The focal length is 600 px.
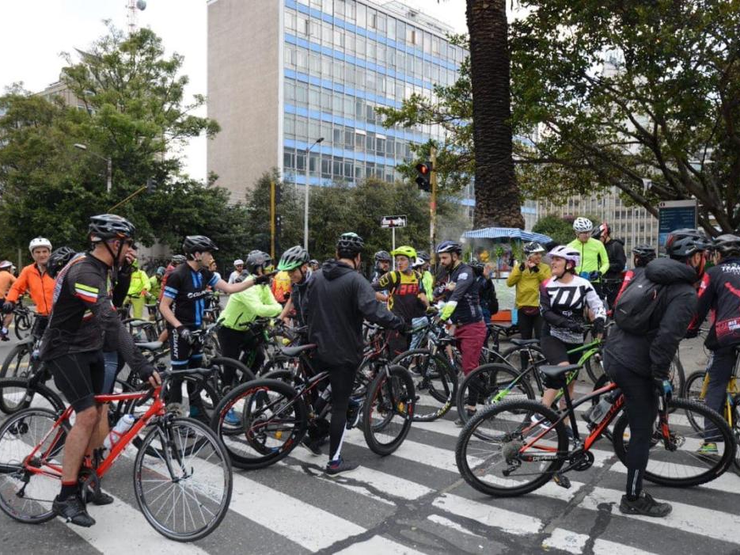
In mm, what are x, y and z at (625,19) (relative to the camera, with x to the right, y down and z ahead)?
(6466, -6528, 15335)

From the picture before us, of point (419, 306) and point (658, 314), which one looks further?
point (419, 306)

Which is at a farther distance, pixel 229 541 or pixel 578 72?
pixel 578 72

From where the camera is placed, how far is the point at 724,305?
5.24 meters

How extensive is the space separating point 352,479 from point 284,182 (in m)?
42.4

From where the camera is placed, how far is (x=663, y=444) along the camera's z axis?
4.79 m

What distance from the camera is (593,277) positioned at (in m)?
9.67

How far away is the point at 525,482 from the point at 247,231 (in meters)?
38.5

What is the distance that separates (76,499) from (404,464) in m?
2.70

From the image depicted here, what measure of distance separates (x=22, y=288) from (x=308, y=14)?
2105 inches

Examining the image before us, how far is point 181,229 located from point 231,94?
28.7 m

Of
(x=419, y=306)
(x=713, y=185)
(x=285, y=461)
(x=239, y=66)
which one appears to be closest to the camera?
(x=285, y=461)

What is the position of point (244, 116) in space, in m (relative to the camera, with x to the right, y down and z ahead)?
(-11.98, -15.38, 57.85)

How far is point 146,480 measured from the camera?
3.82 meters

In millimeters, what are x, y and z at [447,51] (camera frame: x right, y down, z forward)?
(8832, -25797, 68979)

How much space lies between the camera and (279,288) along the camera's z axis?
11047 mm

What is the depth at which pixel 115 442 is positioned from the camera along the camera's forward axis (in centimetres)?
402

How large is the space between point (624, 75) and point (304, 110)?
43.6 metres

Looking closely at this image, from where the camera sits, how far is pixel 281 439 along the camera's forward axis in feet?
17.2

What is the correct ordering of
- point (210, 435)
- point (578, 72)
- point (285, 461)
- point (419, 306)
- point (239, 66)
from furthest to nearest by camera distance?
point (239, 66), point (578, 72), point (419, 306), point (285, 461), point (210, 435)

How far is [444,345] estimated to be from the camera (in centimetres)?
710

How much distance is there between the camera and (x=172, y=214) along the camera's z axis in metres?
34.5

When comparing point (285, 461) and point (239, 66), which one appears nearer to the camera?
point (285, 461)
